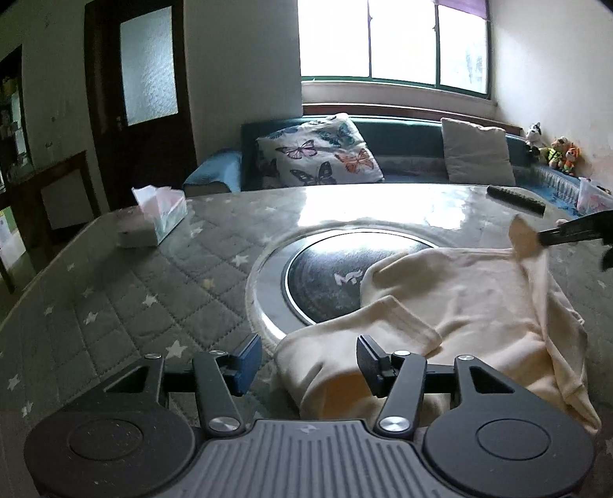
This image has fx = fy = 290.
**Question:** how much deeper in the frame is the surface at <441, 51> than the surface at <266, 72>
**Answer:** Approx. 52 centimeters.

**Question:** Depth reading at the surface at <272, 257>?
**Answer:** Approx. 40 centimeters.

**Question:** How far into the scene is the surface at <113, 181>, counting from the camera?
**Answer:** Approx. 205 centimeters.

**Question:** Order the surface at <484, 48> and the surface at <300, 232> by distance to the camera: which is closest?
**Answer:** The surface at <300, 232>.

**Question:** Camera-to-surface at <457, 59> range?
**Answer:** Approx. 227 centimeters.

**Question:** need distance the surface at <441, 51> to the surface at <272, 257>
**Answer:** Approx. 308 centimeters.

